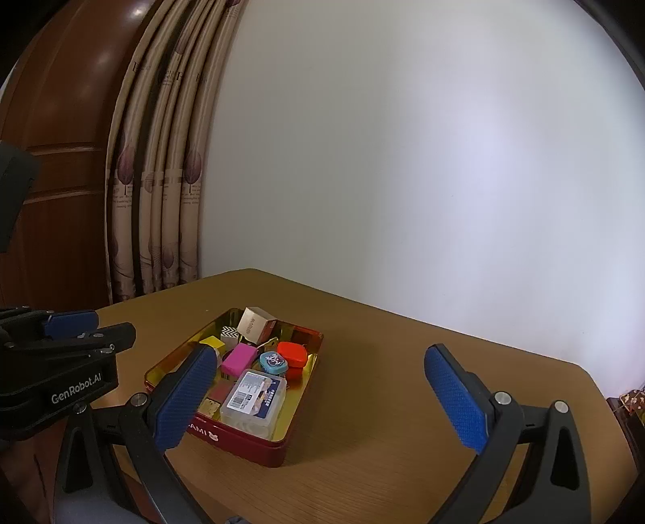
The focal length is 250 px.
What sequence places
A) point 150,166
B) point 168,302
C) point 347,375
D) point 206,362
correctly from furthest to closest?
1. point 150,166
2. point 168,302
3. point 347,375
4. point 206,362

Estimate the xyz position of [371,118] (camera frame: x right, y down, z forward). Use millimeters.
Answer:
(137, -400, 553)

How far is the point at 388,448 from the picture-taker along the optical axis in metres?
0.25

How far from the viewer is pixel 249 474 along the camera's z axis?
0.20m

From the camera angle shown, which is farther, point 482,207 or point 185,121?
point 185,121

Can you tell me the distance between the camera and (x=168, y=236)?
2.821ft

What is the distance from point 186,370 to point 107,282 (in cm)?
96.8

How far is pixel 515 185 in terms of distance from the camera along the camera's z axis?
42.1 centimetres

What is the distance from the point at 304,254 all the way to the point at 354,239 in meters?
0.16

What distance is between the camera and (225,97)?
0.78 m

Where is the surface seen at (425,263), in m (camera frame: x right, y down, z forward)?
(0.262, -0.021, 0.571)

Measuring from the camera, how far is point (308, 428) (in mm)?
277

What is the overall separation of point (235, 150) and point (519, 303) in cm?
100.5

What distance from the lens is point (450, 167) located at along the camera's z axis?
1.611ft

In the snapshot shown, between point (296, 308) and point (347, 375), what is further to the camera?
point (296, 308)

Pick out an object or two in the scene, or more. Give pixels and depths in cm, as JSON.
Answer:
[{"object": "plain white wall", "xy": [403, 161], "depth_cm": 54.3}, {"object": "brown table", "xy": [383, 363], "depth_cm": 43.9}]

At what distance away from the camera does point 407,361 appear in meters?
0.45

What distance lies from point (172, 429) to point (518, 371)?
2.160 feet
